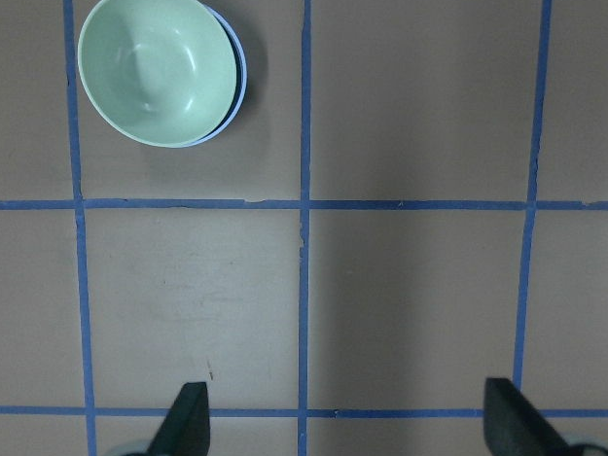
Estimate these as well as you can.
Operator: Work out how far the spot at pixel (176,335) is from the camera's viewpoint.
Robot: 50.3 cm.
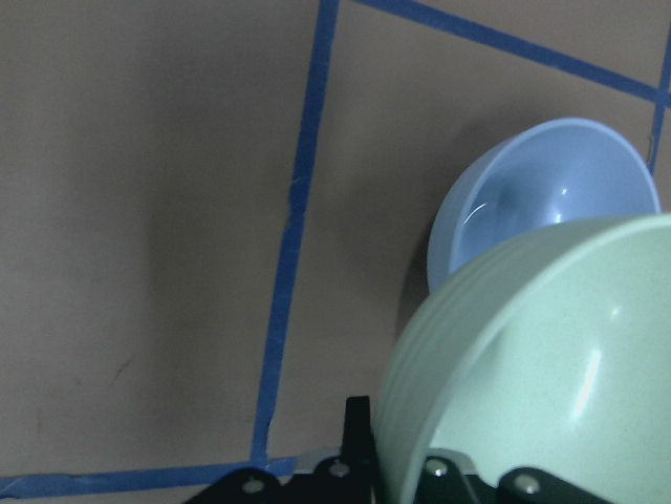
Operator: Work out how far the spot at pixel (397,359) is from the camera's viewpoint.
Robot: 13.3 cm.
